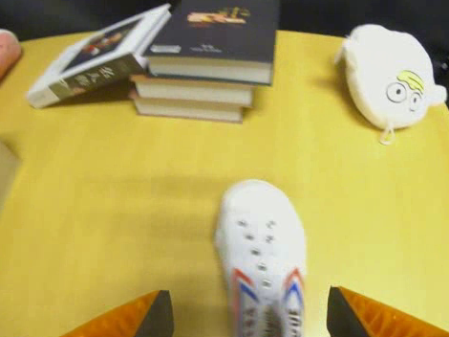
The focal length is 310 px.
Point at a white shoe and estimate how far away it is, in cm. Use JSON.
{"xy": [262, 237], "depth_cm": 29.7}
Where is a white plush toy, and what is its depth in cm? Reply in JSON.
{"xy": [389, 70], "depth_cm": 39.4}
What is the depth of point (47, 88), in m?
0.431
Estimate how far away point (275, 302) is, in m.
0.254
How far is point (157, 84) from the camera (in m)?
0.402
